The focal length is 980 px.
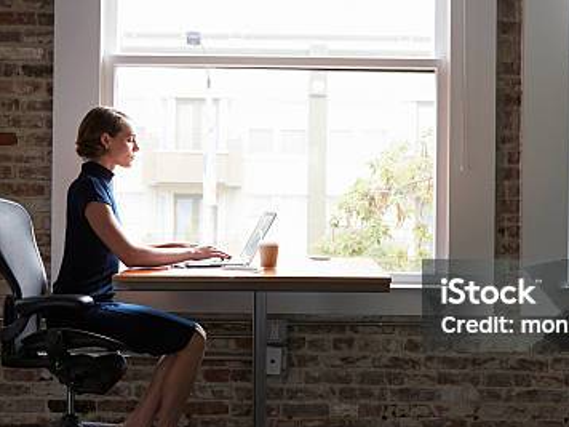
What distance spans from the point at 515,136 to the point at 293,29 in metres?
1.23

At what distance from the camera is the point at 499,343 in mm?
4785

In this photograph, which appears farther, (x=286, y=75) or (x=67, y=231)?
(x=286, y=75)

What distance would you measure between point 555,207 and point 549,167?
0.20m

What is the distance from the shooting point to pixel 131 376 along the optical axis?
16.0ft

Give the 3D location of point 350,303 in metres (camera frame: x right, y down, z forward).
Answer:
(0.32, 0.44, 4.78)

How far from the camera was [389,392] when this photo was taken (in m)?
4.80

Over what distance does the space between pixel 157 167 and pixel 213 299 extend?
725 millimetres

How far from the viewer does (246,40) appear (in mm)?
4900

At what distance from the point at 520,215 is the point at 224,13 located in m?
1.78

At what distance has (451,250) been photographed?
4.72m

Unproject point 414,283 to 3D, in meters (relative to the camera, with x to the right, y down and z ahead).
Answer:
(0.65, 0.35, 4.84)

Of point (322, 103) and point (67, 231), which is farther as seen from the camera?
point (322, 103)

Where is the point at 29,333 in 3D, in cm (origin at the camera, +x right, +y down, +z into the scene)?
(-103, 48, 402)

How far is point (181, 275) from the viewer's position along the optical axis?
12.1ft

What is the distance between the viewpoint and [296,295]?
4788 millimetres

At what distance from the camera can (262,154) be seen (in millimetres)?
4914

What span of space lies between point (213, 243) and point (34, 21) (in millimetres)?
1396

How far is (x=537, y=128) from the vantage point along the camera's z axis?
4.69m

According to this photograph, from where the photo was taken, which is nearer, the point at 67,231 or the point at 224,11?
the point at 67,231

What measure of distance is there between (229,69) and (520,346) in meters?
1.99
